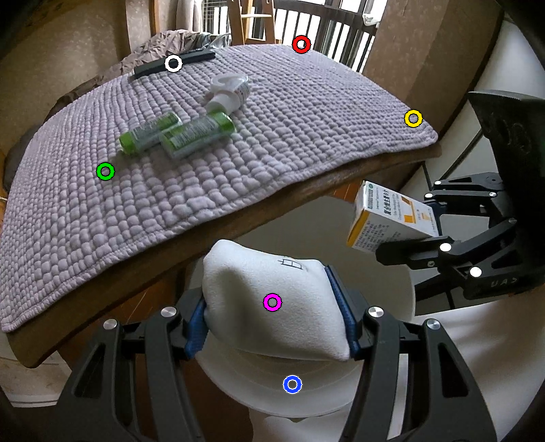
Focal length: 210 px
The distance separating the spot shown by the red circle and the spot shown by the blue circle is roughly 2316 mm.
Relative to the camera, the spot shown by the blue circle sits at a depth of 211 mm.
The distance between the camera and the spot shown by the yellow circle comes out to 270 mm.
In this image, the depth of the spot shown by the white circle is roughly 262 mm.
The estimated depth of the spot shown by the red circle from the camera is 1452 mm.
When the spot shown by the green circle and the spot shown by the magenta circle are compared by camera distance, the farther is the spot shown by the green circle.
